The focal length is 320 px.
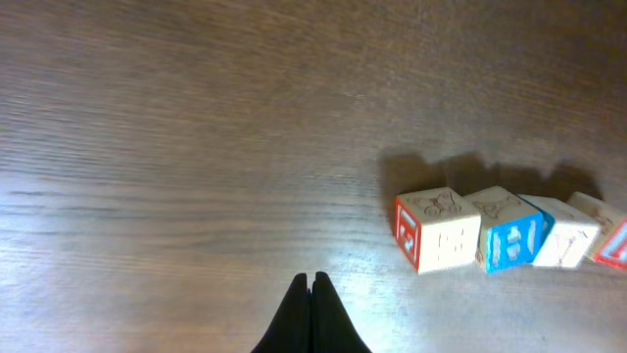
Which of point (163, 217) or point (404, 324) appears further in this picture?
point (404, 324)

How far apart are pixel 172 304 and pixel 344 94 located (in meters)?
0.146

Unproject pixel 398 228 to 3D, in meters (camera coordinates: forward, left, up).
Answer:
(0.177, -0.046, -0.028)

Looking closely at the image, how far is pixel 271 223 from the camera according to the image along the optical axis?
0.167 meters

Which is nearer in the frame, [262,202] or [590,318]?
[262,202]

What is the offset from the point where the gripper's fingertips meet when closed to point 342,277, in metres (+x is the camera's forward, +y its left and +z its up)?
(0.096, -0.018, -0.027)

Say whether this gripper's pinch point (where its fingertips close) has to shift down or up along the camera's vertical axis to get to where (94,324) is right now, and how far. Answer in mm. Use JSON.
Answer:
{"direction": "down", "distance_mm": 46}

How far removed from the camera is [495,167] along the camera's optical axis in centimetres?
18.0

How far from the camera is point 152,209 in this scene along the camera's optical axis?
0.498ft

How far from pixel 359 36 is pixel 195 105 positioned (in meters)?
0.077

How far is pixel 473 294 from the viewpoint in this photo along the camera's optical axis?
22.0cm

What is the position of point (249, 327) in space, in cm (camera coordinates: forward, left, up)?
(19.4, 4.0, -9.2)

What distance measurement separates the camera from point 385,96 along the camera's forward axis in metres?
0.151

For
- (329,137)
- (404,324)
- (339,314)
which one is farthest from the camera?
(404,324)

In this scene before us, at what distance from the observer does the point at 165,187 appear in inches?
5.85

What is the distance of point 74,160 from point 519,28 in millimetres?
212

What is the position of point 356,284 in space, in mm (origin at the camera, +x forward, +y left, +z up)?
(196, -25, -66)

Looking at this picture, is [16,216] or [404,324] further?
[404,324]

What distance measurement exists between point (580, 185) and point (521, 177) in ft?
0.154

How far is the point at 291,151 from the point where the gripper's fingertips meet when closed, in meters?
0.075

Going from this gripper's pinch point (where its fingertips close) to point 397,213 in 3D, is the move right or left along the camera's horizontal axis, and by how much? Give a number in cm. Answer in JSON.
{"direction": "right", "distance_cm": 4.6}

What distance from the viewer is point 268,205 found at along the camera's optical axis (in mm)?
163

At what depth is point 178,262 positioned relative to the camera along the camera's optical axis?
166mm

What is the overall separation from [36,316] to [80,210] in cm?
7.0

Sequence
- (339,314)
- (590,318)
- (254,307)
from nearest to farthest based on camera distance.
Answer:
(339,314) < (254,307) < (590,318)

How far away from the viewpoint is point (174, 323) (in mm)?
181

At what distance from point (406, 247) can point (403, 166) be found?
0.044 metres
